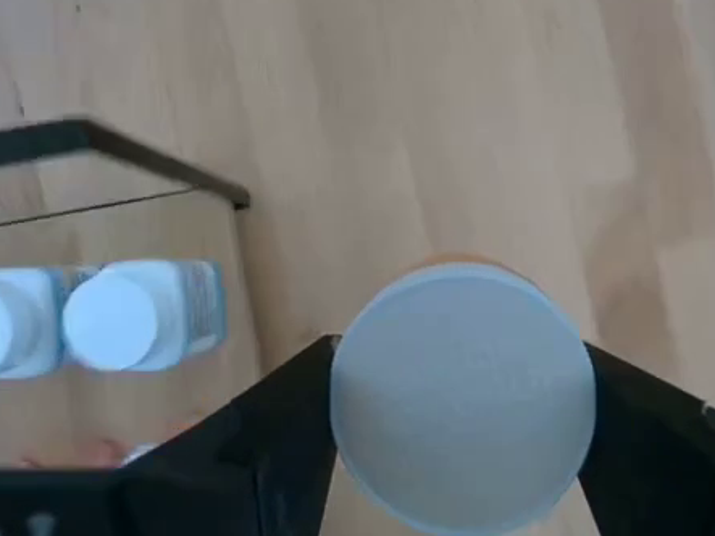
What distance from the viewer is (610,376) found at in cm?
7.9

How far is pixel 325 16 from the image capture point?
1.106 ft

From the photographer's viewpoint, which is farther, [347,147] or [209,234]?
[347,147]

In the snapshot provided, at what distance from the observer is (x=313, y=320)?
13.52 inches

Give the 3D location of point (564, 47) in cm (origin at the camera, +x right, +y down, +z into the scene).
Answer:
(13.2, -14.1, 32.5)

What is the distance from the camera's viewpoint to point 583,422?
84mm

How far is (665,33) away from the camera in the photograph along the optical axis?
12.59 inches

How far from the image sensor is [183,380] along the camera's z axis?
305 mm

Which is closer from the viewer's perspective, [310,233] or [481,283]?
[481,283]

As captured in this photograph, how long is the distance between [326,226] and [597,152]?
0.181 meters

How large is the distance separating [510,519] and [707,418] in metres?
0.037

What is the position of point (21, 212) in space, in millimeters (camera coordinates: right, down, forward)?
(-218, -36, 357)

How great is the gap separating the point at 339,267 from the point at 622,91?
214 millimetres

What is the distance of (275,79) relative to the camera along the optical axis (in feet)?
1.118

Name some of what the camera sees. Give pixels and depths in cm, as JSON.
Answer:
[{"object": "pale cap", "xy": [464, 401], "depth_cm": 8.5}]

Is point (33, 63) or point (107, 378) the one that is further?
point (33, 63)

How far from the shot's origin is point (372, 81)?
0.336 meters

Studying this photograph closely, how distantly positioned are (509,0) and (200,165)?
0.734 ft
